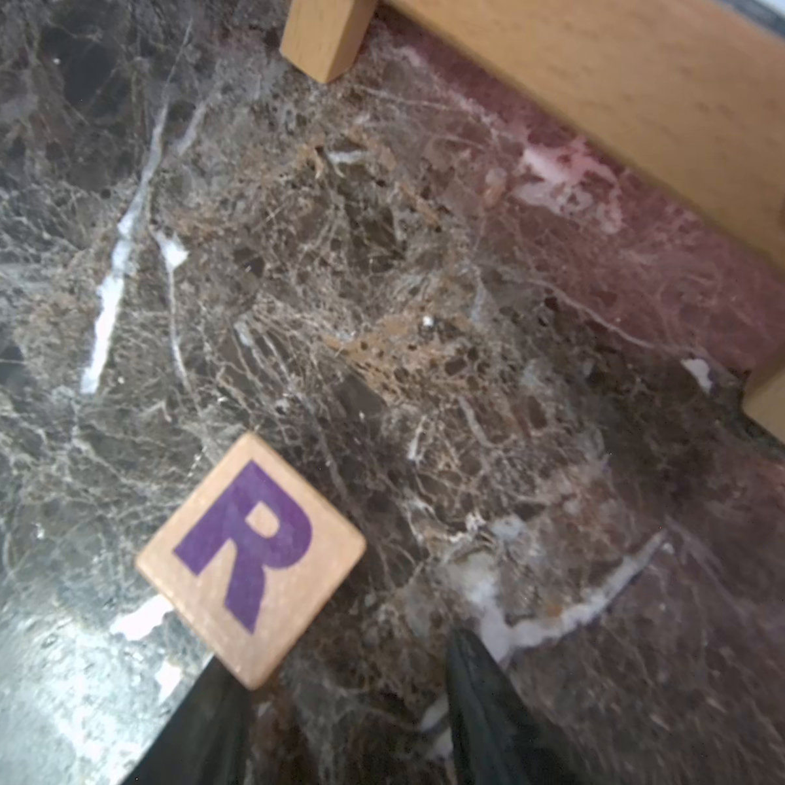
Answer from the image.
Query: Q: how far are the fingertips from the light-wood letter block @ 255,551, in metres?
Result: 0.037 m
